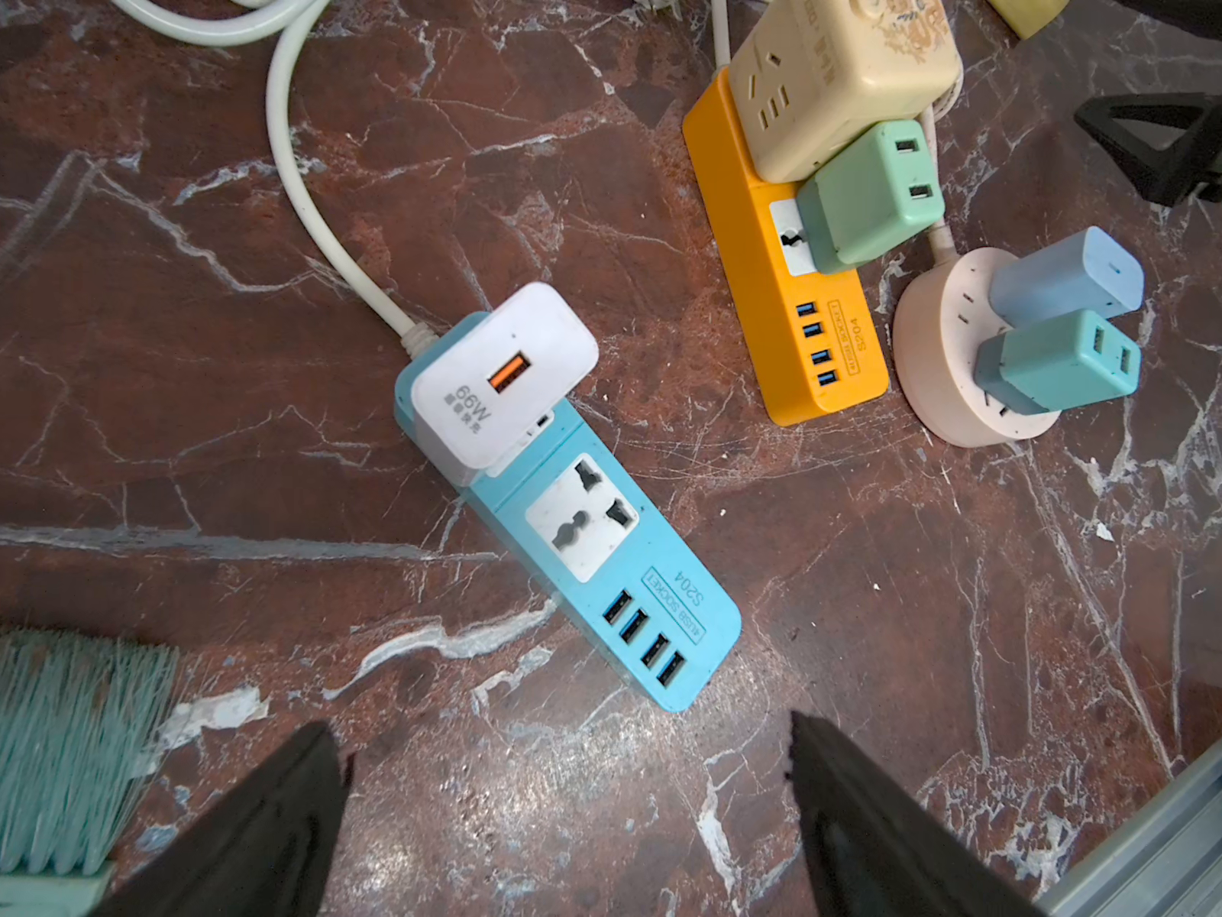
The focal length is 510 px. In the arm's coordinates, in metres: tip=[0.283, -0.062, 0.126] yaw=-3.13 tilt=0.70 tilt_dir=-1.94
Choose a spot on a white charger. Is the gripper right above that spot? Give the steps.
White charger: at (500, 380)
Spot straight below the gripper: (477, 642)
Error right in the image ~ -0.008 m (as if seen from straight overhead; perspective puts the point's pixel right of the landing spot)
Error up in the image ~ 0.076 m
Image right, in the arm's axes = (cos(yaw), sin(yaw)) = (cos(-3.13), sin(-3.13)) = (-1.000, -0.012)
Image up, in the arm's axes = (-sin(yaw), cos(yaw)) = (0.012, -1.000)
Move = error right * image right + error up * image up = -0.008 * (-1.000, -0.012) + 0.076 * (0.012, -1.000) = (0.009, -0.076) m
Target = tip + move = (0.283, -0.062) + (0.009, -0.076) = (0.292, -0.138) m
Distance to move = sqrt(0.009**2 + (-0.076)**2) = 0.077 m
Lined up (within 0.02 m)? 0.077 >= 0.02, so no
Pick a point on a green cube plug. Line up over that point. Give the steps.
Green cube plug: at (867, 196)
Spot straight below the gripper: (477, 642)
Error right in the image ~ 0.145 m
Error up in the image ~ 0.167 m
Image right, in the arm's axes = (cos(yaw), sin(yaw)) = (cos(-3.13), sin(-3.13)) = (-1.000, -0.012)
Image up, in the arm's axes = (-sin(yaw), cos(yaw)) = (0.012, -1.000)
Move = error right * image right + error up * image up = 0.145 * (-1.000, -0.012) + 0.167 * (0.012, -1.000) = (-0.143, -0.169) m
Target = tip + move = (0.283, -0.062) + (-0.143, -0.169) = (0.140, -0.231) m
Distance to move = sqrt((-0.143)**2 + (-0.169)**2) = 0.221 m
Lined up before moving (within 0.02 m)? 0.221 >= 0.02, so no
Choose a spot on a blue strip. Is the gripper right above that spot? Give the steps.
Blue strip: at (596, 540)
Spot straight below the gripper: (477, 642)
Error right in the image ~ 0.038 m
Error up in the image ~ 0.038 m
Image right, in the arm's axes = (cos(yaw), sin(yaw)) = (cos(-3.13), sin(-3.13)) = (-1.000, -0.012)
Image up, in the arm's axes = (-sin(yaw), cos(yaw)) = (0.012, -1.000)
Move = error right * image right + error up * image up = 0.038 * (-1.000, -0.012) + 0.038 * (0.012, -1.000) = (-0.038, -0.038) m
Target = tip + move = (0.283, -0.062) + (-0.038, -0.038) = (0.245, -0.100) m
Distance to move = sqrt((-0.038)**2 + (-0.038)**2) = 0.054 m
Lined up (within 0.02 m)? 0.054 >= 0.02, so no
